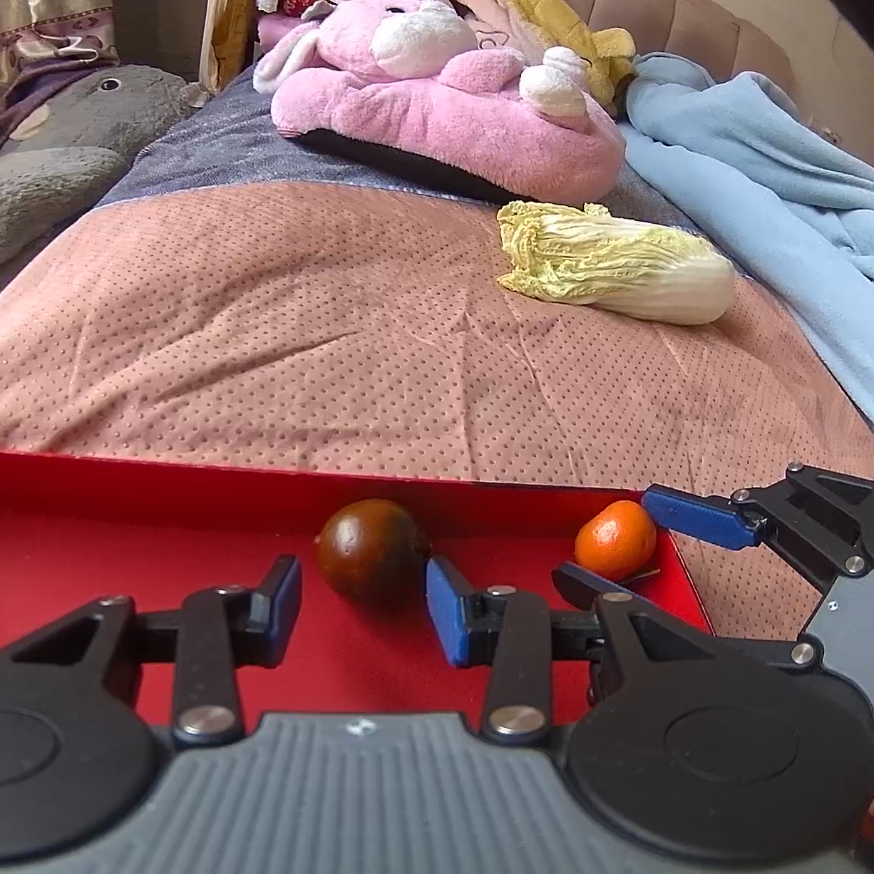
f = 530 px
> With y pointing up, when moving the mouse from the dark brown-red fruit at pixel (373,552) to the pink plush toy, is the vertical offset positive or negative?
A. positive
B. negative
A
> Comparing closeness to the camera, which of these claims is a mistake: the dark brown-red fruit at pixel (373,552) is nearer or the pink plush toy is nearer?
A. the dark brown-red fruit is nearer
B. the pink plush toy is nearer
B
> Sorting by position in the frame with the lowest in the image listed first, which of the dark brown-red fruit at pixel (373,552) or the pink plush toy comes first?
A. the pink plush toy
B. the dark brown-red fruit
B
